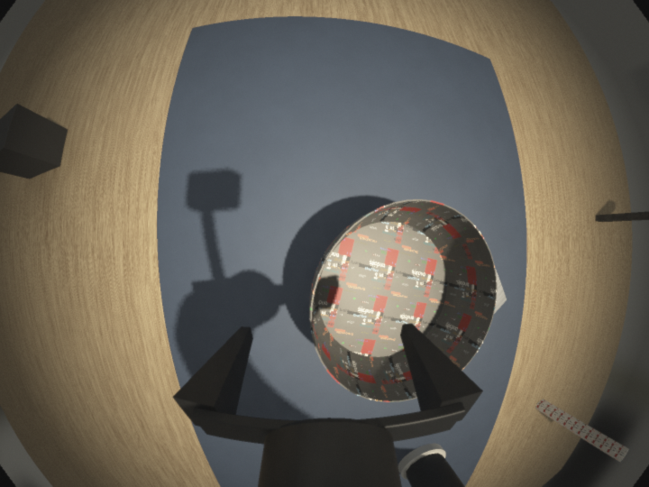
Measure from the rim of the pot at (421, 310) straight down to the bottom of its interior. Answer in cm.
7.9 centimetres

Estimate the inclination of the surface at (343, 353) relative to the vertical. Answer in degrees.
19°

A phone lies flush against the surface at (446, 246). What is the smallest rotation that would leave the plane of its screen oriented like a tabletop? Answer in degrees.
74°

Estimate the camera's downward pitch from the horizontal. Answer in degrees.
83°

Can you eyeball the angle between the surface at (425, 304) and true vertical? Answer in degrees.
90°

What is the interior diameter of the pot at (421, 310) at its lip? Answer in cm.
19.0 centimetres

